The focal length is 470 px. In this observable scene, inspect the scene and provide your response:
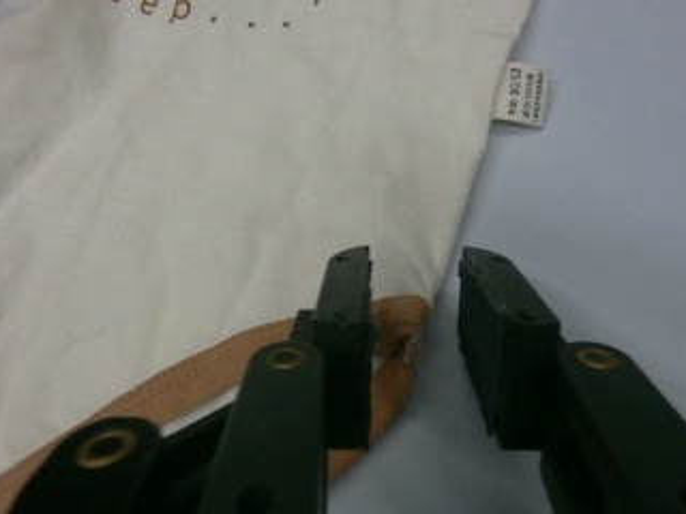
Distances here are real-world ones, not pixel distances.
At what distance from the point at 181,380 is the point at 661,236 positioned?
118 millimetres

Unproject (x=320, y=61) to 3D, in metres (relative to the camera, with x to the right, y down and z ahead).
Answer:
(-0.007, -0.067, 0.160)

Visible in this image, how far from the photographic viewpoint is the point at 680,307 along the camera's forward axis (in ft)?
0.330

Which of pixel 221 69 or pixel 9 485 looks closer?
pixel 9 485

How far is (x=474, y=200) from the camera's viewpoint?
4.88 inches

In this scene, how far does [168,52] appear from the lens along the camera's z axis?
0.589ft

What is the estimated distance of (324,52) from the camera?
0.161 m

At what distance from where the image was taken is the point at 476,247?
4.65 inches

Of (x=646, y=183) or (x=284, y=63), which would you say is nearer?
(x=646, y=183)

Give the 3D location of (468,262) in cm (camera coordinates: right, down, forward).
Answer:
(2.5, 0.1, 9.2)

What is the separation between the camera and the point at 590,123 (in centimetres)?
12.6

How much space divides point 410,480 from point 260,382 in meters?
0.053

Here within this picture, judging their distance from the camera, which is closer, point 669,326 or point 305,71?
point 669,326

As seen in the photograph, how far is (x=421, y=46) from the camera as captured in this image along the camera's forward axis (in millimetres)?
153

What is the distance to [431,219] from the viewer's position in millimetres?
124

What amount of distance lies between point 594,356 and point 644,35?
0.394 ft

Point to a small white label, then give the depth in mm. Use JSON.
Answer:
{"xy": [519, 95], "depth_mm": 135}

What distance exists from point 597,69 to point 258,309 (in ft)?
0.394

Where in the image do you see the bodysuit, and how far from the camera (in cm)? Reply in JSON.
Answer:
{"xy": [189, 193], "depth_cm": 14.7}
